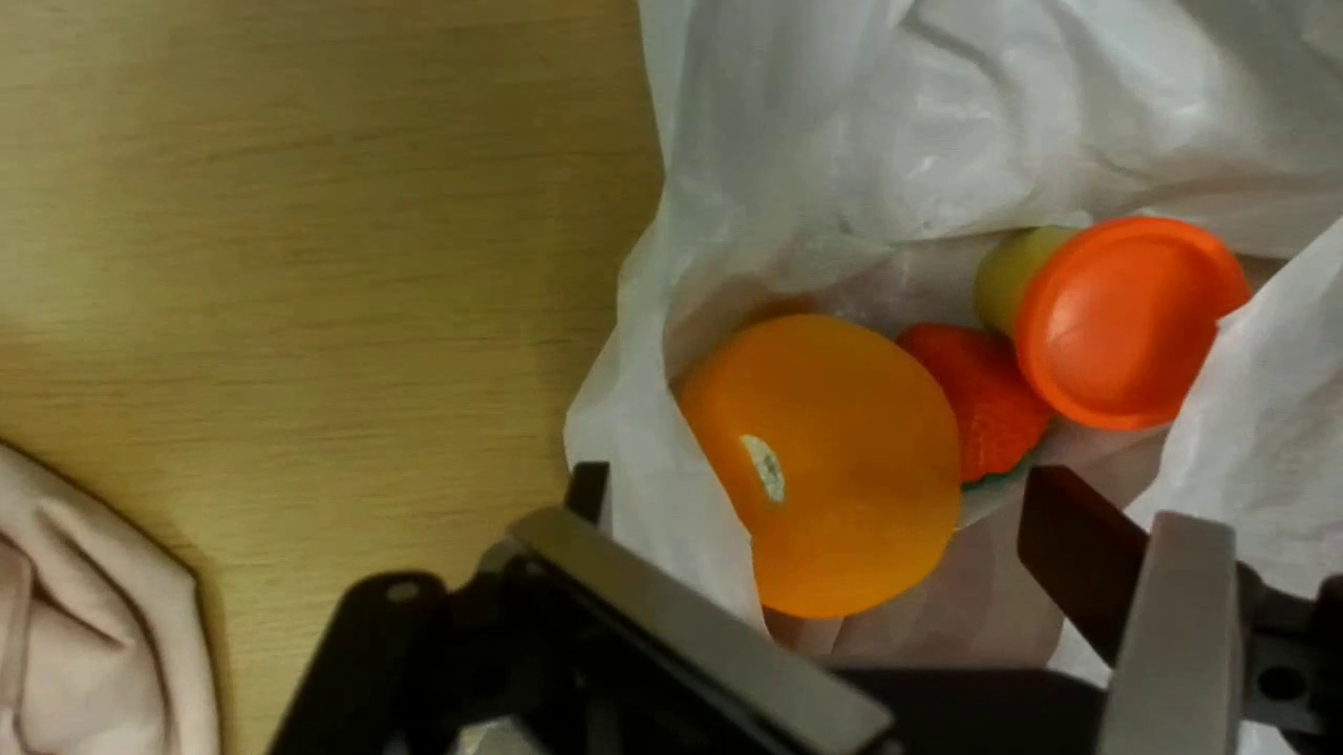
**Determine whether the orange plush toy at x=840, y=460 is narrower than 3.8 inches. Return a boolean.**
true

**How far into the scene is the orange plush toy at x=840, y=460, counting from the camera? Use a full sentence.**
The range from the camera to the orange plush toy at x=840, y=460 is 7.2 inches.

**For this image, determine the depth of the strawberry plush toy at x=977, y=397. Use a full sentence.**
From where the picture was taken, the strawberry plush toy at x=977, y=397 is about 8.2 inches away.

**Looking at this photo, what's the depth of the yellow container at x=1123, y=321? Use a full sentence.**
The distance between the lens and the yellow container at x=1123, y=321 is 7.3 inches.

